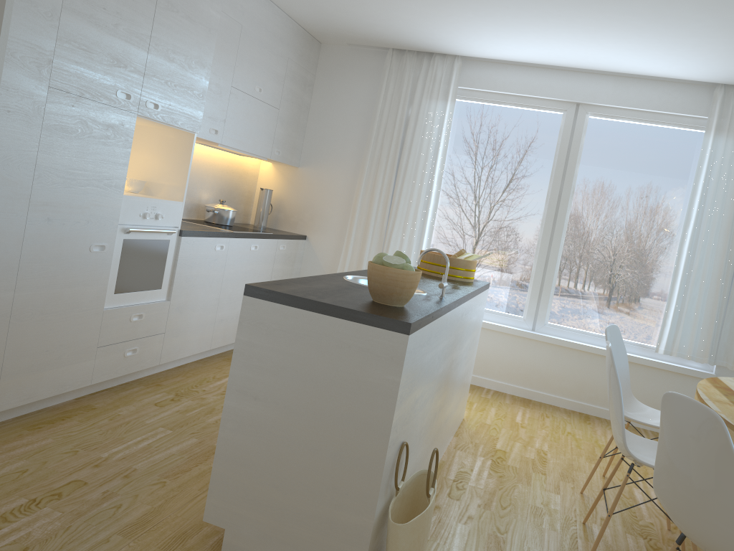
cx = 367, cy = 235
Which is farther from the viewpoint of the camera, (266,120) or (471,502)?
(266,120)

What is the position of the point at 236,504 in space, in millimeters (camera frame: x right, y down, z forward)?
(-450, 930, 2193)

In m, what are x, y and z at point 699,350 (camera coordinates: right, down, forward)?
(2.49, 0.86, 4.75)

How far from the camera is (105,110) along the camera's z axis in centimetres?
308

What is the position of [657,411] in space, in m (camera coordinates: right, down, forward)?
(1.63, 0.99, 3.57)

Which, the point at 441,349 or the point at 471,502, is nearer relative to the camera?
the point at 441,349

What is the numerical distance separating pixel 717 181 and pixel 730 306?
3.07 ft

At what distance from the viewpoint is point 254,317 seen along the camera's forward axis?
2.19 m

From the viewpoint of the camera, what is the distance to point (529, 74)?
5270 mm

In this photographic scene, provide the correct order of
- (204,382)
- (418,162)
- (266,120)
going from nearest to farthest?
(204,382)
(266,120)
(418,162)

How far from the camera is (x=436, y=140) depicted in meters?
5.47

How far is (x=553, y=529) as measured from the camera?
2.90 metres

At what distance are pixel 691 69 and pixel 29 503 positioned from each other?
475 centimetres

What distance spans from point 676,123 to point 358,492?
13.8ft

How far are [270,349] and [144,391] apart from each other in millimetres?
1897

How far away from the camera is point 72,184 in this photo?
2.97 metres

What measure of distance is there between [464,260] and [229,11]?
7.55 ft

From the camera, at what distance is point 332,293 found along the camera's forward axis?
2354 millimetres

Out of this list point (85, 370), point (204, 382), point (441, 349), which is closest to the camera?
point (441, 349)

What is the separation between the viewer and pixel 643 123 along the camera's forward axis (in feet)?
16.7

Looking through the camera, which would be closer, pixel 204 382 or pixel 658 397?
pixel 204 382

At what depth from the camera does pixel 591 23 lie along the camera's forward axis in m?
4.02

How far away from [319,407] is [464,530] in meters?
1.10
